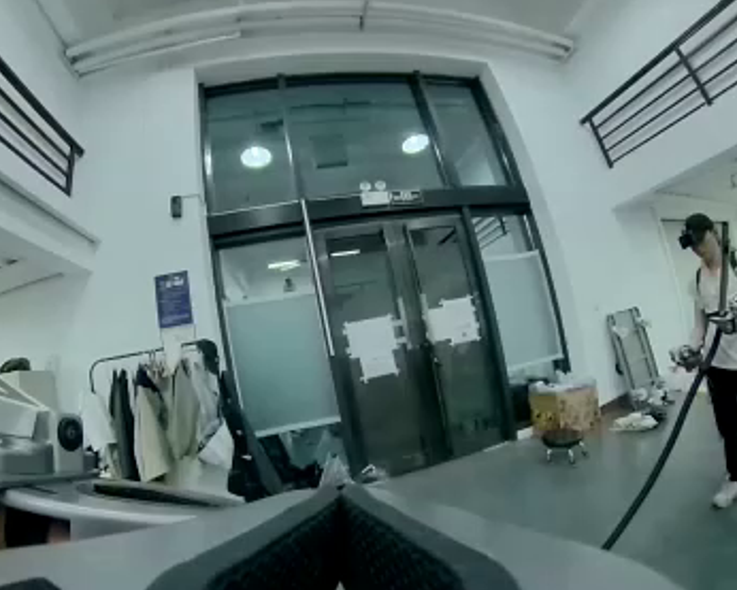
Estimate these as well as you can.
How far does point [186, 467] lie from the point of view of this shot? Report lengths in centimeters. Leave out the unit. 184.6
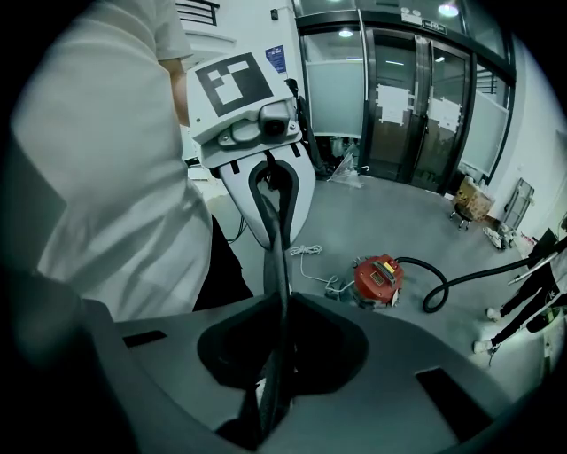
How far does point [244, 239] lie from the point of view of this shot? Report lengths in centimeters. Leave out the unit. 160.6
